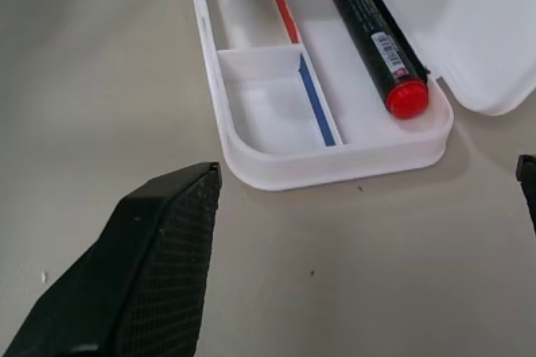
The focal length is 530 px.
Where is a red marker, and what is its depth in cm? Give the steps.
Position in the image: (404, 92)
Endpoints: (353, 41), (386, 24)
Span in the image = √((386 - 353)² + (41 - 24)²) = 37 px
Real span ≈ 1.6 cm
Depth = focal length × real span / span in the image = 530 × 1.6 / 37 = 22.9 cm
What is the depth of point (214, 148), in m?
0.209
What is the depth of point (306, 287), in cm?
17.0
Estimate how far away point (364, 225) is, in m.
0.193
